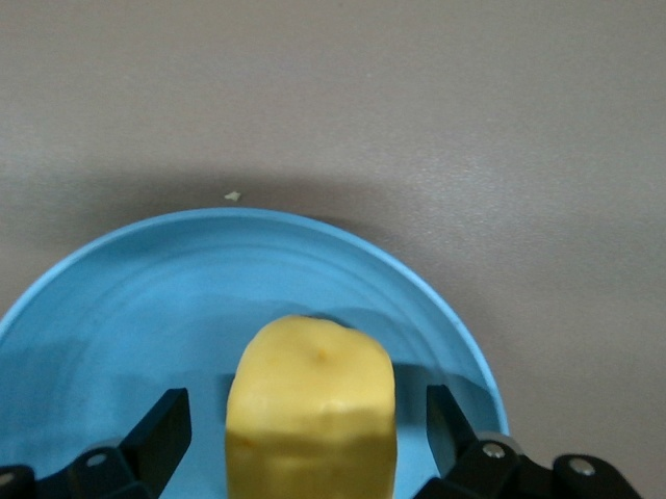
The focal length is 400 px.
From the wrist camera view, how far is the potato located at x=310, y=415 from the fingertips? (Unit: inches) The gap between the jaw tips and the potato located at x=310, y=415 is about 1.3 in.
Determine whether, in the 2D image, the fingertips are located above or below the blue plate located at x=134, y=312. In the 2D image, the fingertips are below the blue plate located at x=134, y=312.
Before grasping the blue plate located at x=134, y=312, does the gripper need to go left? yes
